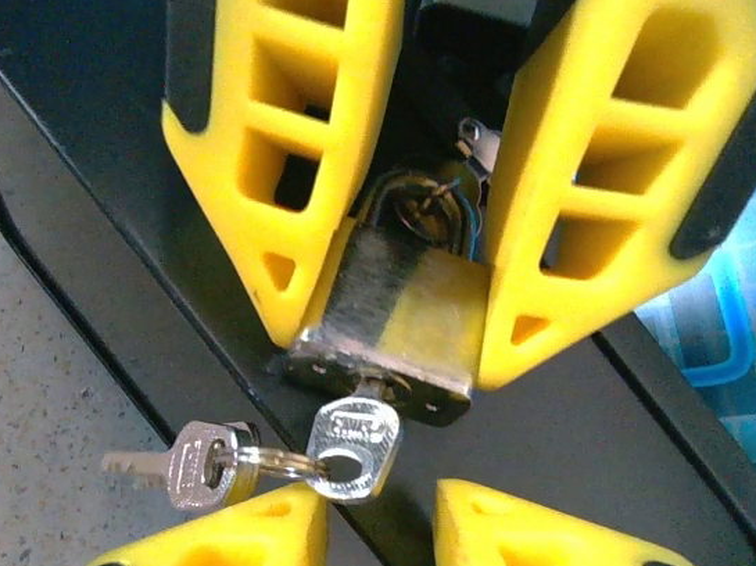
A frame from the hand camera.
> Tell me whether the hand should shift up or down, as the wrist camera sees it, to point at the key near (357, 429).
up
